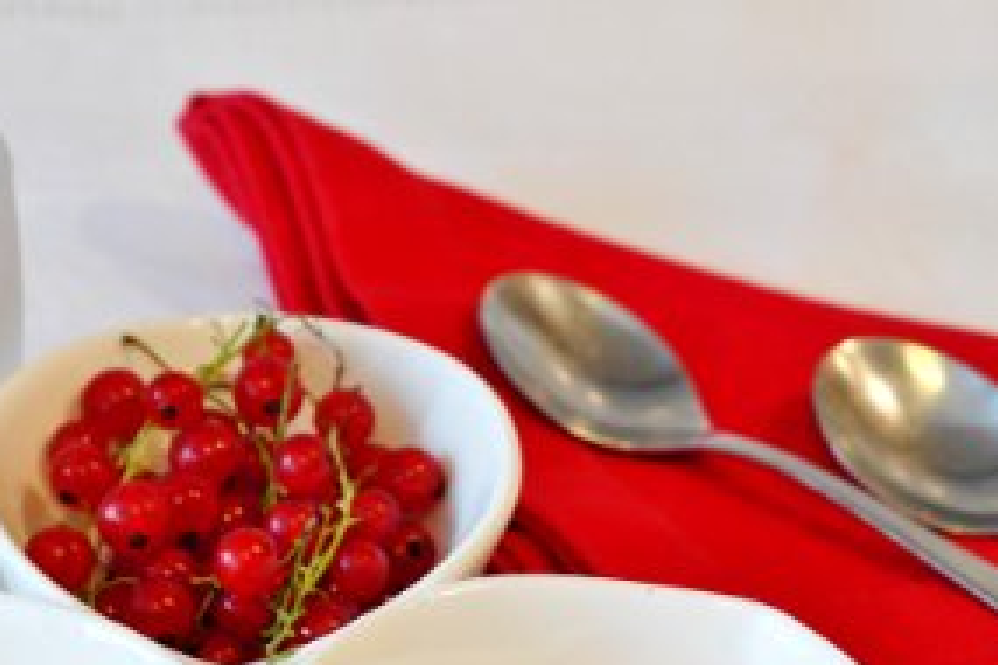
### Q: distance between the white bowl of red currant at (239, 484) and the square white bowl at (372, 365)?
1.2 inches.

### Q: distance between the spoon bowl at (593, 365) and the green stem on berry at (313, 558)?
3.5 inches.

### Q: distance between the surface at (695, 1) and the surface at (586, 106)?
1.9 inches.

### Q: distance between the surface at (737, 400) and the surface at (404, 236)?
2.5 inches.

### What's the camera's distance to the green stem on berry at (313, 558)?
17.8 inches.

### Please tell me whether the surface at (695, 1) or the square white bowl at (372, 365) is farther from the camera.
The surface at (695, 1).

